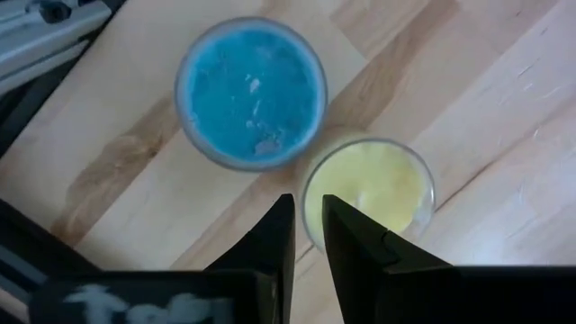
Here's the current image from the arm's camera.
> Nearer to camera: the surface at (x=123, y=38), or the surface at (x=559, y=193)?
the surface at (x=123, y=38)
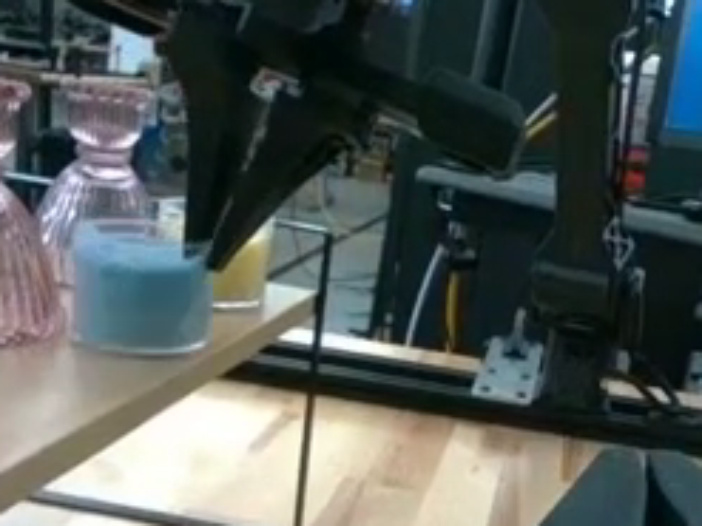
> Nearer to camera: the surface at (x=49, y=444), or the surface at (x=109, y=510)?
the surface at (x=49, y=444)
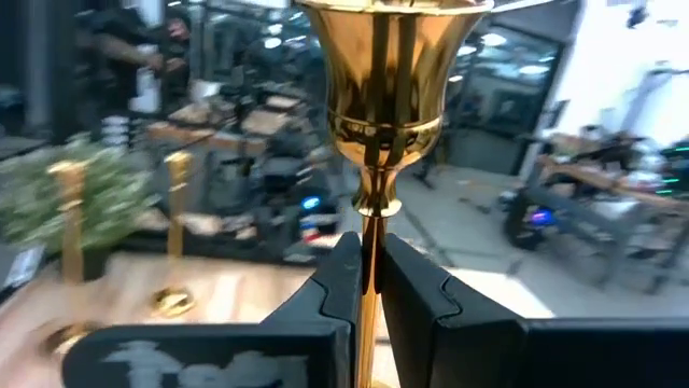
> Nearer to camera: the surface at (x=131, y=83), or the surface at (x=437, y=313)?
the surface at (x=437, y=313)
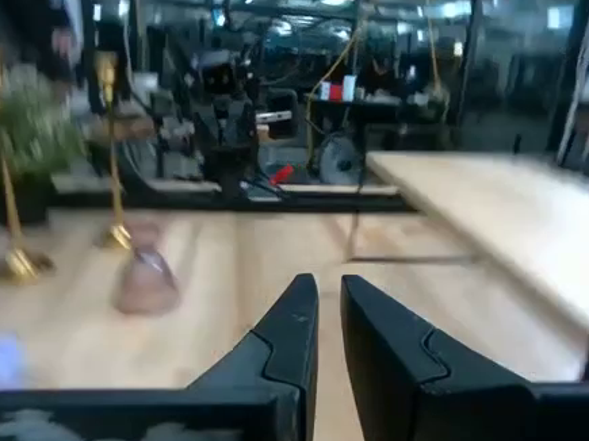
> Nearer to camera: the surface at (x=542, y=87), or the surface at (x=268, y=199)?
the surface at (x=268, y=199)
